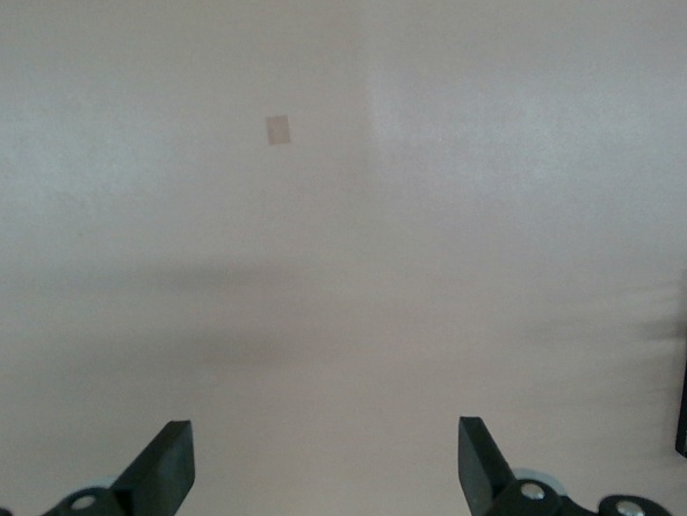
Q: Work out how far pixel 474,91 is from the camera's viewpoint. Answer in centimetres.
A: Estimated at 47.8 cm.
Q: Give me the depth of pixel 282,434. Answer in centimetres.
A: Depth: 54.0 cm.
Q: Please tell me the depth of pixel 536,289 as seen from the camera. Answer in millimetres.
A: Estimated at 505 mm.
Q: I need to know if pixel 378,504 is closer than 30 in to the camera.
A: Yes.
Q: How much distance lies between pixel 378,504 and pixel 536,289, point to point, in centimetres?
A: I'd say 32.2 cm.
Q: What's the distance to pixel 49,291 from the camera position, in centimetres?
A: Maybe 52.7 cm.
